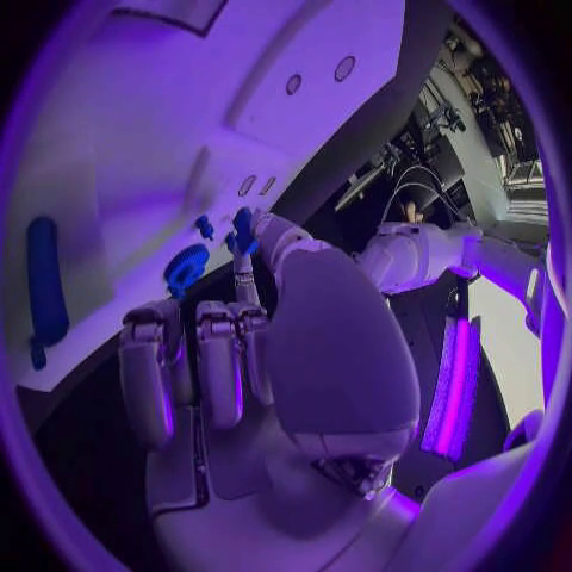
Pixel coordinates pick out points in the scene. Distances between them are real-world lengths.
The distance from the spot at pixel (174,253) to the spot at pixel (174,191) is 78mm.
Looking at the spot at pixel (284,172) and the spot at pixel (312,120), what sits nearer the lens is the spot at pixel (312,120).
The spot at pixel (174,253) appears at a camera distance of 150mm.
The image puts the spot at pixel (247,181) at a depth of 142mm.
